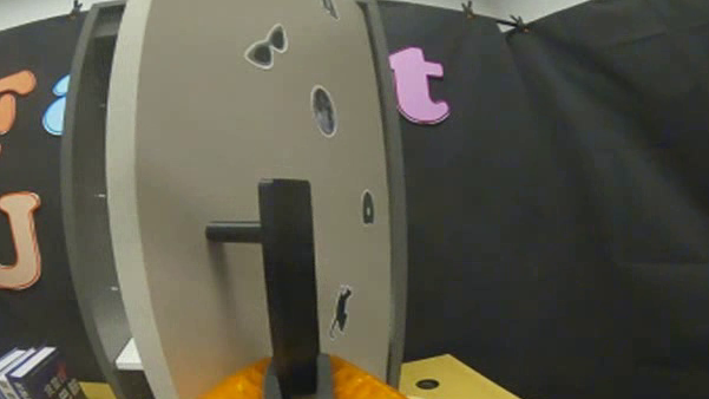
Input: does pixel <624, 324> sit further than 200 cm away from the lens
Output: No.
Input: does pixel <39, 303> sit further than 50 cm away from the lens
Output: Yes.
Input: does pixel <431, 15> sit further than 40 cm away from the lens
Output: Yes.
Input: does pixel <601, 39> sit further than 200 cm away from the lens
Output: No.
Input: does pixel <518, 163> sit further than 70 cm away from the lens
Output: Yes.
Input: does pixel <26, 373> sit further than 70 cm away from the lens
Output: No.
